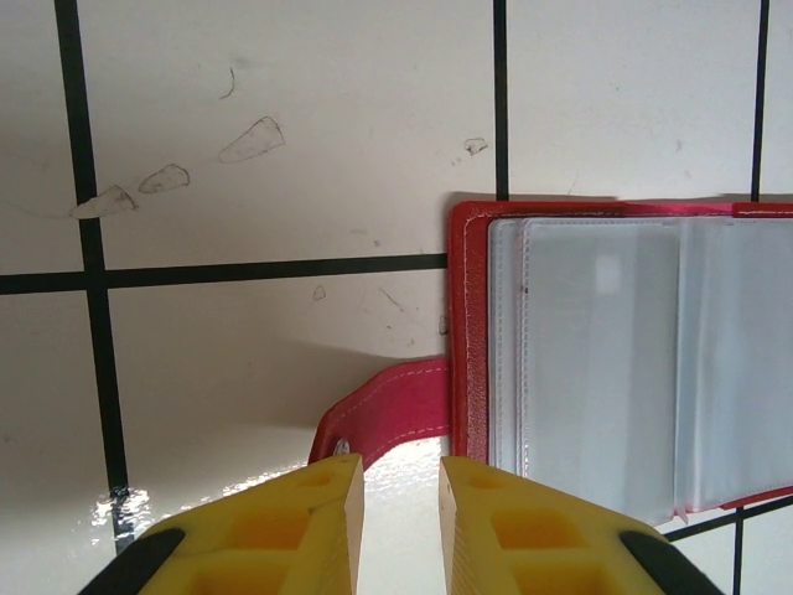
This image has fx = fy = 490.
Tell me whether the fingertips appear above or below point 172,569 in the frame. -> Above
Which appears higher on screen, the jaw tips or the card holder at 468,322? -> The card holder at 468,322
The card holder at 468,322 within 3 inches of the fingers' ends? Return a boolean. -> True
